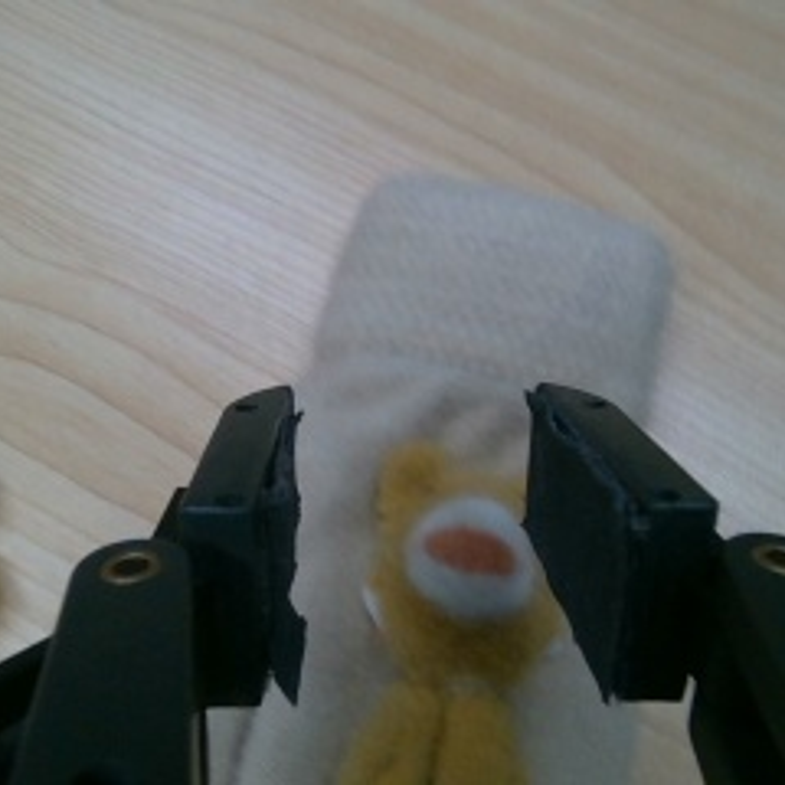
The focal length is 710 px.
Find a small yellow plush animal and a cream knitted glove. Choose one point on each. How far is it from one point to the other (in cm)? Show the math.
Small yellow plush animal: pixel (462, 606), depth: about 13.9 cm
Cream knitted glove: pixel (498, 296), depth: about 17.3 cm
Offset in the image plane: about 6.7 cm
Depth offset = 17.3 - 13.9 = 3.4 cm
Total distance = sqrt(offset in the image plane^2 + depth offset^2) = sqrt(6.7^2 + 3.4^2) = 7.5 cm
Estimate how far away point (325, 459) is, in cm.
15.8
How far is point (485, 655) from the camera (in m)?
0.140
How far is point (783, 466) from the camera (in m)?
0.158
